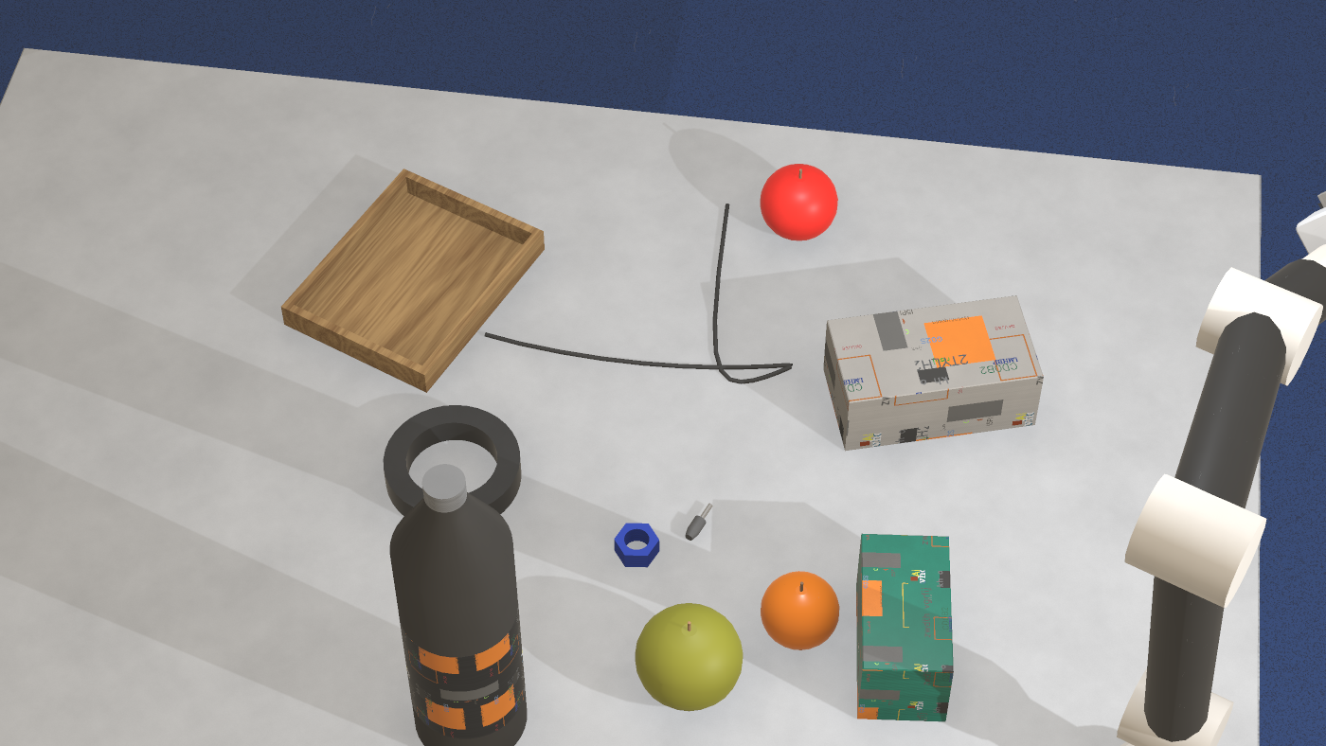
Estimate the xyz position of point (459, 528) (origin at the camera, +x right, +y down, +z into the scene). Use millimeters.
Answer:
(-141, 108, 1811)

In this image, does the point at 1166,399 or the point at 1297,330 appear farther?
the point at 1166,399

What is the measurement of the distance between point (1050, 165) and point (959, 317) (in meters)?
0.27

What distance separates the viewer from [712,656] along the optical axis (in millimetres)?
1990

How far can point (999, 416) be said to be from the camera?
86.48 inches

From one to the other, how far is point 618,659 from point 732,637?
11.1 centimetres

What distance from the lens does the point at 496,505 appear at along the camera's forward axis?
214.6 cm

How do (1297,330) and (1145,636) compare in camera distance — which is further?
(1145,636)

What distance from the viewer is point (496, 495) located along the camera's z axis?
7.028ft

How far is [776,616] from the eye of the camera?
2.04m

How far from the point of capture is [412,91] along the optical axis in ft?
8.09

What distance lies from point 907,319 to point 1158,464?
0.24 metres

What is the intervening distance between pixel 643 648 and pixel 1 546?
0.55 metres

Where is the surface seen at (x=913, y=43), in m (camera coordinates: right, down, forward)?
(0.323, -0.426, 3.365)

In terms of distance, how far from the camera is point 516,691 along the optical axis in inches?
77.72

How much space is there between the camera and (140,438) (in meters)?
2.21

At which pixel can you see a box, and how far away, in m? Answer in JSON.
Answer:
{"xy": [932, 372], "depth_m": 2.166}
